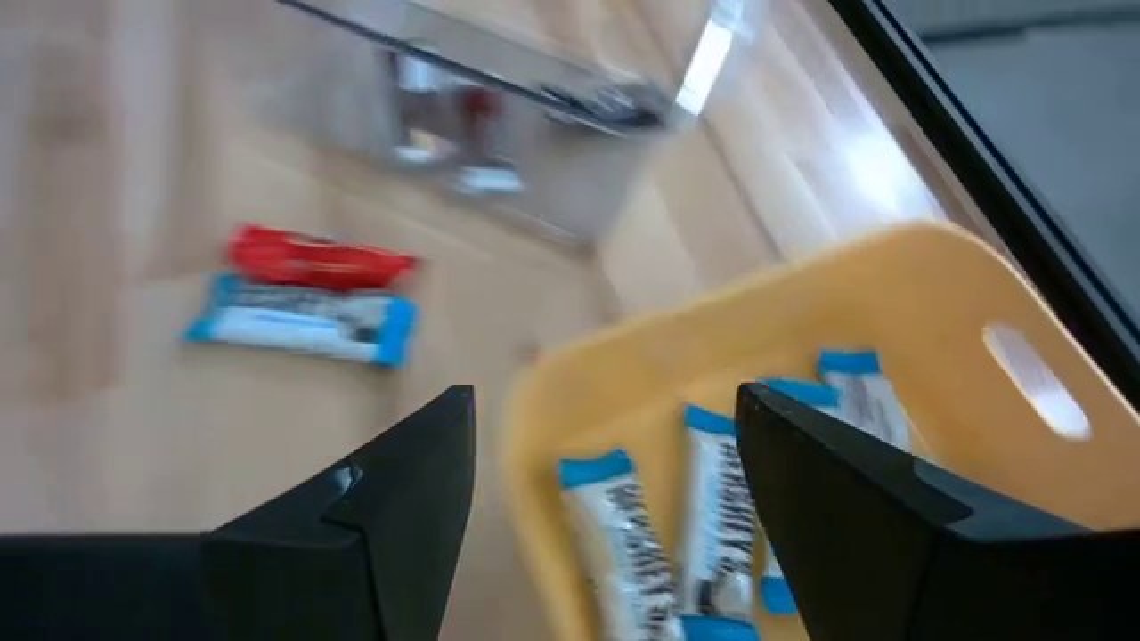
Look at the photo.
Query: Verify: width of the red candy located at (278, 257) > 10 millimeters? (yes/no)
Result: Yes
